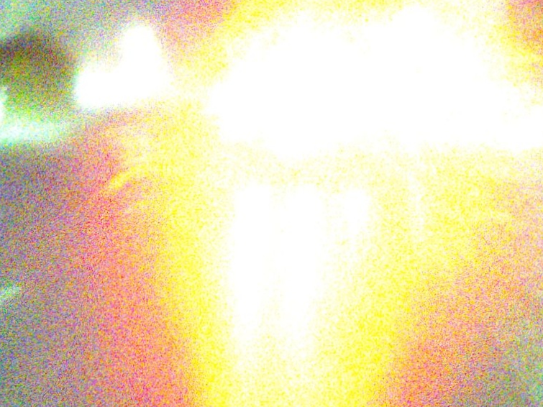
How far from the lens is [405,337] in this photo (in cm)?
1403

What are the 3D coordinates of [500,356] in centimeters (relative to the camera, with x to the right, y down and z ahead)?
(121, 80, 1309)

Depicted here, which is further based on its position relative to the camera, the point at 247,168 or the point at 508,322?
the point at 247,168

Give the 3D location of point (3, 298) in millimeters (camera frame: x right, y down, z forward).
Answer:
(-1698, 600, 15664)

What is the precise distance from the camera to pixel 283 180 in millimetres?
32581

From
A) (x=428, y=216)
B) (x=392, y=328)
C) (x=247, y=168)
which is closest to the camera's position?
(x=392, y=328)

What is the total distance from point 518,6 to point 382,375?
177 ft

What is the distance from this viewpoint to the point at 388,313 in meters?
15.3

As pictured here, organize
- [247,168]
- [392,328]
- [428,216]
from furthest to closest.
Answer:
[428,216], [247,168], [392,328]

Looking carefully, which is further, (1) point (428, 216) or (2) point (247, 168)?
(1) point (428, 216)

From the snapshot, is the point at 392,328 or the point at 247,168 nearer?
the point at 392,328

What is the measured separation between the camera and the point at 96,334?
1414 cm

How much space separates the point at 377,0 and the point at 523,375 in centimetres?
6192

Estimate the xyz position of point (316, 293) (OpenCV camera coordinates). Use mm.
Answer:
(586, 1171, 32527)

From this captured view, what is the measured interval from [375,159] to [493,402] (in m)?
21.2

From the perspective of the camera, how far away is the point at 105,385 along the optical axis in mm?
11563

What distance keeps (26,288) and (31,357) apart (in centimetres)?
373

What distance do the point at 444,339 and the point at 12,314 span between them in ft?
9.37

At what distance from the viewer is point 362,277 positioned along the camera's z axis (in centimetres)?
3267

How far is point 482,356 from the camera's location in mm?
13048

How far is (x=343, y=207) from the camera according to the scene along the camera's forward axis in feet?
107

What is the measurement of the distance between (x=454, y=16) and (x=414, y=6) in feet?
4.02

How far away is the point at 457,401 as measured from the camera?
11.5 metres
